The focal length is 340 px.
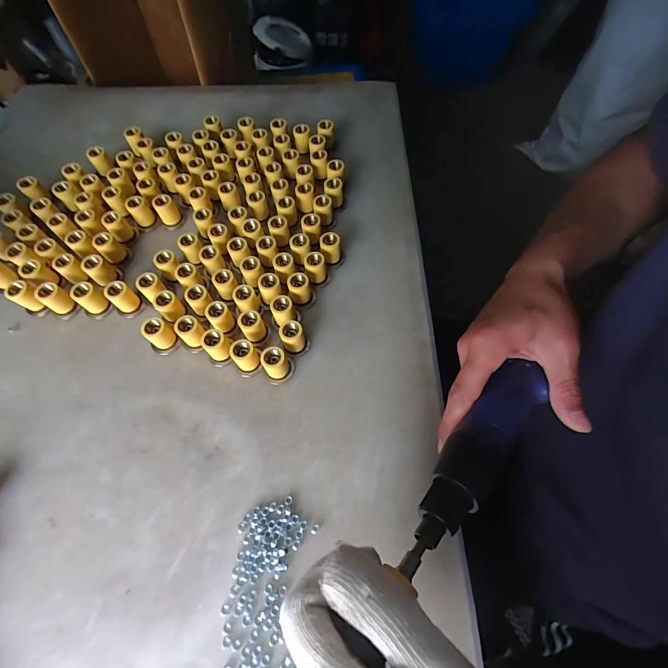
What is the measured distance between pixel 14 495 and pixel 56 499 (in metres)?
0.04

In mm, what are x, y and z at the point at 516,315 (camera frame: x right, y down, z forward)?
(133, -13, 250)

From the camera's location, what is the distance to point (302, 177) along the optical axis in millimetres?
420

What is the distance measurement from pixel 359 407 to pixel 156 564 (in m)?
0.21

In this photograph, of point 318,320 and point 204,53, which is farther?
point 204,53

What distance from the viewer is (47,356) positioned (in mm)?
348

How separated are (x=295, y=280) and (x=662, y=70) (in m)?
1.45

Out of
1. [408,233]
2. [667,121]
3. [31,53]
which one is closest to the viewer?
[667,121]

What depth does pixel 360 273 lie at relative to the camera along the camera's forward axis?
39.5 cm

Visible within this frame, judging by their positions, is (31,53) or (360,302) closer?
(360,302)

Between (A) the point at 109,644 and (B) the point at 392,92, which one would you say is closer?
(A) the point at 109,644

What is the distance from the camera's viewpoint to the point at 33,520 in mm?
285

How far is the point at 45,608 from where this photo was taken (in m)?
0.26

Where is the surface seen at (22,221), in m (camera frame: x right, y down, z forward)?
(-0.352, -0.127, 0.386)

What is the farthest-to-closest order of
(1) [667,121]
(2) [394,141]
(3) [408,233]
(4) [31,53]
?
1. (4) [31,53]
2. (2) [394,141]
3. (3) [408,233]
4. (1) [667,121]

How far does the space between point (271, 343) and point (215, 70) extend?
0.53 meters

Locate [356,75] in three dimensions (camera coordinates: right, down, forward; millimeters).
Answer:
(55, -638, 843)

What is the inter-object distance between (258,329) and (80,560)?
23.3 centimetres

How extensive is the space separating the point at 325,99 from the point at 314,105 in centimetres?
1.9

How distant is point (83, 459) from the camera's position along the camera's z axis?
1.005 feet

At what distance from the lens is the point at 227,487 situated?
0.29 metres

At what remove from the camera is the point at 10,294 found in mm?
343

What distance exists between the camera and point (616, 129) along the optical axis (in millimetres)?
1183
